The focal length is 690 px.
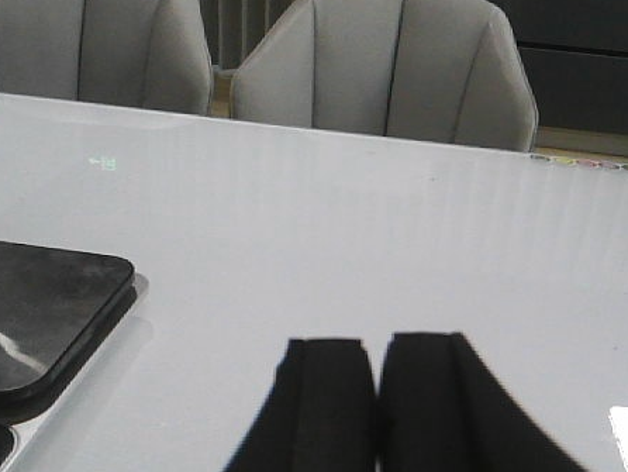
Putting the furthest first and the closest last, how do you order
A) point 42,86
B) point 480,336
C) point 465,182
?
point 42,86, point 465,182, point 480,336

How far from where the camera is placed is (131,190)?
67.8 cm

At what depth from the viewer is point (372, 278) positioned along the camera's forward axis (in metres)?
0.551

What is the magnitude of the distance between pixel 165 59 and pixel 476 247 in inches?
27.66

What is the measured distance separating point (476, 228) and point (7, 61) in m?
0.902

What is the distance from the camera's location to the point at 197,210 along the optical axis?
2.112 ft

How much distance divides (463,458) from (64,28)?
1.258 metres

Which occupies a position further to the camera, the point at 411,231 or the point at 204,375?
the point at 411,231

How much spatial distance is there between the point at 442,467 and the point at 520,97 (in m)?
0.993

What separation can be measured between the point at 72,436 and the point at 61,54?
978 mm

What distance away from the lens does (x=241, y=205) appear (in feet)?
2.177

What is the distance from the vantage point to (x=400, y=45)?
1.150m

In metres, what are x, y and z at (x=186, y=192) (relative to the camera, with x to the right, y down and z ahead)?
(-0.123, -0.043, 0.683)

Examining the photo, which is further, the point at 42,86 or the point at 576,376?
the point at 42,86

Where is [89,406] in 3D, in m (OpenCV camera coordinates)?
(-0.123, 0.093, 0.399)

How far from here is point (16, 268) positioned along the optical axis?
45.5cm

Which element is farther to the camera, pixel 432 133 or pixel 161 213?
pixel 432 133

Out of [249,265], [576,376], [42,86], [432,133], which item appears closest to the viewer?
[576,376]

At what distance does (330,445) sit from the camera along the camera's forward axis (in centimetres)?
8.9

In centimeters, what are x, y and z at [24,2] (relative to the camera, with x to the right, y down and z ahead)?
(-48.0, -39.0, 117.9)

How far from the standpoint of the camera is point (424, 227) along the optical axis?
64.5cm

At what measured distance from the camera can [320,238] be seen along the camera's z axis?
609mm

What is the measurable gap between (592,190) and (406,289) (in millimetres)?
341
